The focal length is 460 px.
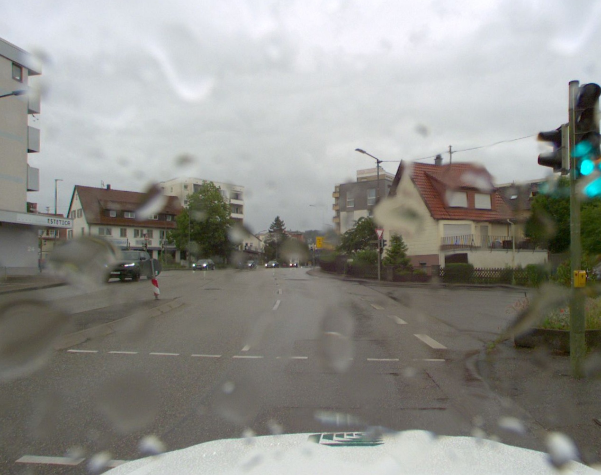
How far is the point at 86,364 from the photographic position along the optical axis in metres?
6.86

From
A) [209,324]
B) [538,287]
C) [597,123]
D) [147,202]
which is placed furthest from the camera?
[147,202]

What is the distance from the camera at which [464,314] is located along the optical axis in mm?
11999

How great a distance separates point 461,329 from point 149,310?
7.87 m

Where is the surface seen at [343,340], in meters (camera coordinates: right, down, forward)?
(0.85, 1.91, 8.52)

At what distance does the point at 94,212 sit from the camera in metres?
74.1

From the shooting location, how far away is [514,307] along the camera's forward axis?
24.9ft

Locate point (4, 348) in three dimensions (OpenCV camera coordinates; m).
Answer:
(-4.74, 1.79, 7.81)

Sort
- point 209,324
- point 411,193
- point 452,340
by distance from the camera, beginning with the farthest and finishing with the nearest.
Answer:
1. point 411,193
2. point 209,324
3. point 452,340

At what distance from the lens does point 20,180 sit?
3297cm

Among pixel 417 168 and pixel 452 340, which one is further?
pixel 417 168

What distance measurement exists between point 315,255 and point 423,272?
32.2 meters

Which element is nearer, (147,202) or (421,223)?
(421,223)

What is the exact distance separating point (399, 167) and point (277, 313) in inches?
1009

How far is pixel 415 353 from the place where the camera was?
7280mm

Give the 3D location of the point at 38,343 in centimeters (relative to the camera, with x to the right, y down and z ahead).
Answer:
(-426, 174, 789)

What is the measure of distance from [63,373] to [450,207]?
100 ft

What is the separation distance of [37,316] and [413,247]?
27195mm

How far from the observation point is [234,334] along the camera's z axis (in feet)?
30.4

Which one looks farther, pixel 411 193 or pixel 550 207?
pixel 550 207

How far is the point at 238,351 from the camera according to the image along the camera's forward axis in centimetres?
764

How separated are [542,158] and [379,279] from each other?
25.7 m

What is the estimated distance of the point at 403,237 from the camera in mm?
35841
